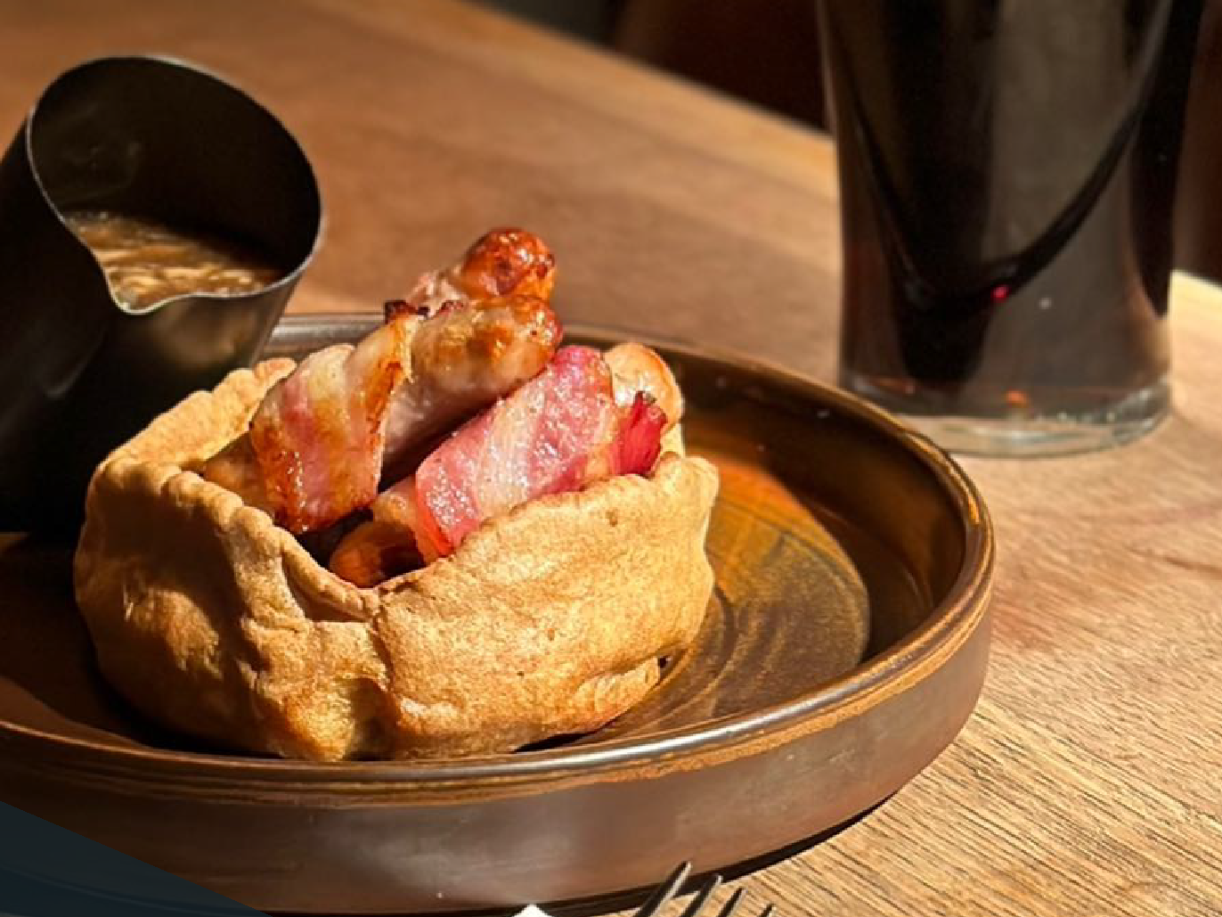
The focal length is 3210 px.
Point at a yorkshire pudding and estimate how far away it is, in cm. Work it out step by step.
Position in the image: (395, 638)
Edge pixels: (80, 592), (698, 623)
Span in pixels = √((698 − 80)² + (623 − 592)²) = 619 px
Real span ≈ 10.4 cm
Distance from the camera = focal length × real span / span in pixels = 3210 × 10.4 / 619 = 53.9 cm
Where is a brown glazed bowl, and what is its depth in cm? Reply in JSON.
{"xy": [459, 831], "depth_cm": 49.7}
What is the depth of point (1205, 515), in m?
0.68
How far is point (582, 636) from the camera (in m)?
0.54
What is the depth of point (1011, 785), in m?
0.56
